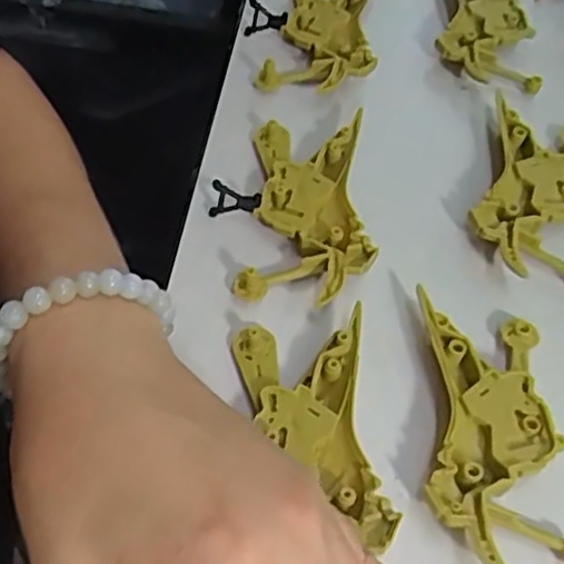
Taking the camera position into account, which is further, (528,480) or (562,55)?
(562,55)

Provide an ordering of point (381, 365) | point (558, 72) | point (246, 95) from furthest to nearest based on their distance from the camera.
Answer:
1. point (558, 72)
2. point (246, 95)
3. point (381, 365)

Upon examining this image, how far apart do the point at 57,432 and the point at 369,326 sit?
156 millimetres

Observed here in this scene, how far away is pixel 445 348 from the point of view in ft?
0.921

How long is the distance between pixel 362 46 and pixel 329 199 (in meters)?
0.098

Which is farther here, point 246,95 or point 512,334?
point 246,95

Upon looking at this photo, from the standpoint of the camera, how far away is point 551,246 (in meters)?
0.319

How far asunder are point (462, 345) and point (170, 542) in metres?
0.156

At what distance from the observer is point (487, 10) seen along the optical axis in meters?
0.405

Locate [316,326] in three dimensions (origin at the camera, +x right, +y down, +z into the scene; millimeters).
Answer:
(13, 17, 292)

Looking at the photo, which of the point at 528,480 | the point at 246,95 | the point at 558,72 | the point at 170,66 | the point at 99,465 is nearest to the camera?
the point at 99,465

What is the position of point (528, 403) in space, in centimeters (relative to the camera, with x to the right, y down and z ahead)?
(8.7, 4.3, 27.0)

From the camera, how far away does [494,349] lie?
0.297 meters

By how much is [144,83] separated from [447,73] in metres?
0.307

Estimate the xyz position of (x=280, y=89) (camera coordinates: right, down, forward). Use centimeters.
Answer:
(-0.1, -9.3, 36.0)

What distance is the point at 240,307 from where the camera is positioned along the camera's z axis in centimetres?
29.1

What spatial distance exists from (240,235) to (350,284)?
0.166ft

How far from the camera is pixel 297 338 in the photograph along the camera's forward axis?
0.956 feet

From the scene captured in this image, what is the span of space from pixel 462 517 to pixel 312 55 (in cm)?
23.5

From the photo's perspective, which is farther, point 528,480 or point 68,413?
point 528,480

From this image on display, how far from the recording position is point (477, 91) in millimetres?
377

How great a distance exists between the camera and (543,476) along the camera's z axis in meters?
0.264

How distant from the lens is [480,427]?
0.267 metres
